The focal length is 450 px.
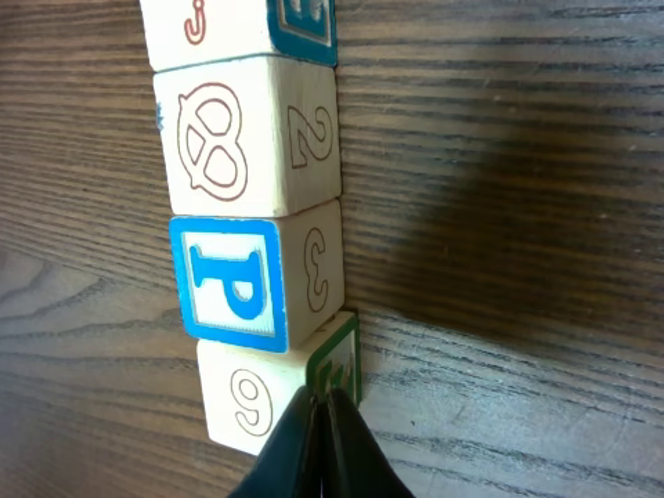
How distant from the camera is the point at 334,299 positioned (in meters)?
0.114

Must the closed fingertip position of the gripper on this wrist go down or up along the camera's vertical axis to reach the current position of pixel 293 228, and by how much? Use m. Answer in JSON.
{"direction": "up", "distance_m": 0.039}

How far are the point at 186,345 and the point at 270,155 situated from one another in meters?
0.091

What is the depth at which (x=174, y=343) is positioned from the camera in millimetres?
155

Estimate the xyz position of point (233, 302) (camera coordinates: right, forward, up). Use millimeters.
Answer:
(-22, 101, -12)

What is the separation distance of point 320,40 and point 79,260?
126 millimetres

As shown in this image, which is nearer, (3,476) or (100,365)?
(100,365)

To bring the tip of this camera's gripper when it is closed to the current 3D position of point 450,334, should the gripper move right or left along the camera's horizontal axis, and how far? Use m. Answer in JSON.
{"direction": "right", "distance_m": 0.032}

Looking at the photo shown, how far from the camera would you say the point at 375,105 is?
0.105 meters

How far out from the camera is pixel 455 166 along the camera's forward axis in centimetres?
10.0

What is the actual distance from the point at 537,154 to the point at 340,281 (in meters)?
0.055

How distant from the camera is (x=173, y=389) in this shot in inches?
6.36

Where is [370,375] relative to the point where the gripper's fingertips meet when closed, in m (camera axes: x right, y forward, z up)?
(0.013, 0.029, 0.000)

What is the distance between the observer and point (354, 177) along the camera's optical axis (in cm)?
11.2

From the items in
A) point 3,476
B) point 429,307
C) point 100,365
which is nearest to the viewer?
point 429,307

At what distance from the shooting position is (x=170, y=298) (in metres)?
0.150

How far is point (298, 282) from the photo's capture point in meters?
0.099

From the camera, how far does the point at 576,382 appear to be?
101mm

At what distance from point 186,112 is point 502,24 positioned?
0.219ft

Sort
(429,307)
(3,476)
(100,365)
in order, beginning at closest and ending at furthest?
(429,307)
(100,365)
(3,476)

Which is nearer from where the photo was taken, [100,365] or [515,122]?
[515,122]

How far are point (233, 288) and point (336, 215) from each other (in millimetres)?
32

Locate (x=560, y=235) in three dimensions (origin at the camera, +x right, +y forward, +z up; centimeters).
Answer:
(4.8, 9.5, 0.3)

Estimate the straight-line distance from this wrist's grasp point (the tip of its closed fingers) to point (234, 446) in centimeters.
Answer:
3.3

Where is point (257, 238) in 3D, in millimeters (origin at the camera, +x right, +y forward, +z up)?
(-16, 94, 2)

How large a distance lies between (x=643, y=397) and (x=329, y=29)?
0.105m

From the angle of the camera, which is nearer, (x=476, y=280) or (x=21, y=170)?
(x=476, y=280)
